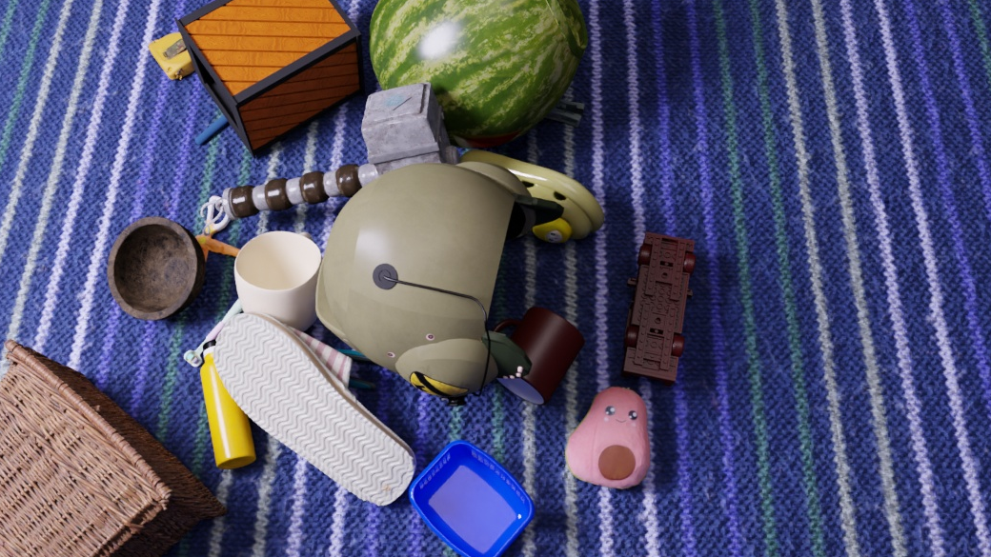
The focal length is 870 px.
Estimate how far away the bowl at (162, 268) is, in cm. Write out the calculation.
Edge pixels: (156, 216), (156, 320)
Physical size: about 12.3 cm
Size in the image = 320 - 216 = 104 px
Distance from the camera = focal length * physical size / size in the image = 870 * 12.3 / 104 = 102.9 cm
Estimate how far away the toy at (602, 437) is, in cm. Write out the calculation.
Edge pixels: (610, 386), (610, 488)
Physical size: about 10.9 cm
Size in the image = 488 - 386 = 102 px
Distance from the camera = focal length * physical size / size in the image = 870 * 10.9 / 102 = 93.0 cm
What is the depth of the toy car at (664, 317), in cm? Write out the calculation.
Edge pixels: (668, 236), (646, 377)
Physical size: about 16.1 cm
Size in the image = sqrt((668 - 646)^2 + (377 - 236)^2) = 143 px
Distance from the camera = focal length * physical size / size in the image = 870 * 16.1 / 143 = 98.0 cm
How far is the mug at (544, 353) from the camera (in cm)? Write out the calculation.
Edge pixels: (554, 312), (507, 389)
Physical size: about 10.1 cm
Size in the image = sqrt((554 - 507)^2 + (389 - 312)^2) = 90 px
Distance from the camera = focal length * physical size / size in the image = 870 * 10.1 / 90 = 97.6 cm
